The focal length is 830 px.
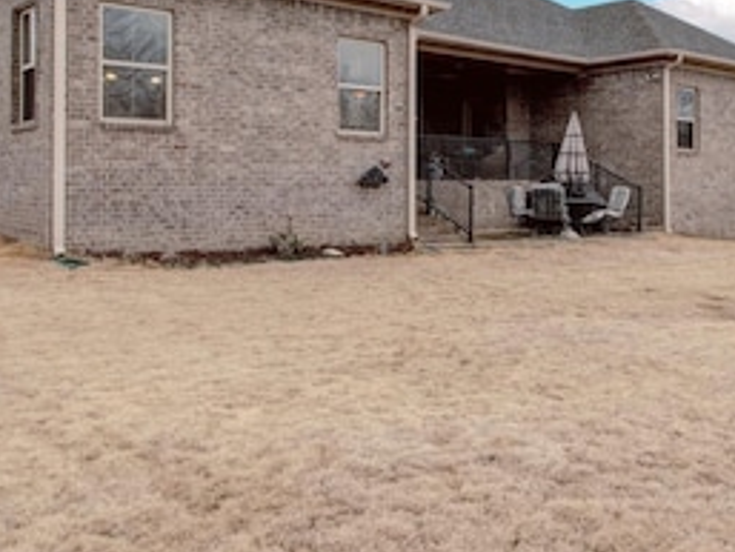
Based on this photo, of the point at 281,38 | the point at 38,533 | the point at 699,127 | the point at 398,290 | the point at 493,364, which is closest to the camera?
the point at 38,533

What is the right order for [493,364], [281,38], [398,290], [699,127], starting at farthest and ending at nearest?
[699,127], [281,38], [398,290], [493,364]

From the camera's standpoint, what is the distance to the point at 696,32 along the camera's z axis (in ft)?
62.6

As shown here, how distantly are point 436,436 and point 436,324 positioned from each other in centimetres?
307

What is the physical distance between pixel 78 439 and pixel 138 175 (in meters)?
7.11

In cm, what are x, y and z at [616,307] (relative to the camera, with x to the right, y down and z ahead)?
(257, 32, 833)

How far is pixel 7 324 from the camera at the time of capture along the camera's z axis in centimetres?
735

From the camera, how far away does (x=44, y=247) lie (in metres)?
10.9

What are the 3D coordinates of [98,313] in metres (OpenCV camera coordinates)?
(-2.25, 0.27, 7.86)

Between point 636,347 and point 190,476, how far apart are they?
149 inches

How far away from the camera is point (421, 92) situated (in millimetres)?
18696

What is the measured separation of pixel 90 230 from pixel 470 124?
33.8 feet

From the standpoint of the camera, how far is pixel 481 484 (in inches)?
145

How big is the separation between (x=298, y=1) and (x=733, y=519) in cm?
1037

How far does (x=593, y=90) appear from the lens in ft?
60.0

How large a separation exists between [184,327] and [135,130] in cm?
463

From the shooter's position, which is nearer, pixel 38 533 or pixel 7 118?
pixel 38 533

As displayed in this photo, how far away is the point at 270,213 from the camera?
39.7 ft

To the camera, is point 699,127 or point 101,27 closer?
point 101,27

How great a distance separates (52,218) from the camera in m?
10.6

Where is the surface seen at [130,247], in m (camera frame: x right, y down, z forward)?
(-2.87, -0.42, 11.16)

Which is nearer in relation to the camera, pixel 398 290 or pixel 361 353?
pixel 361 353

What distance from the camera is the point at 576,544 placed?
10.1ft
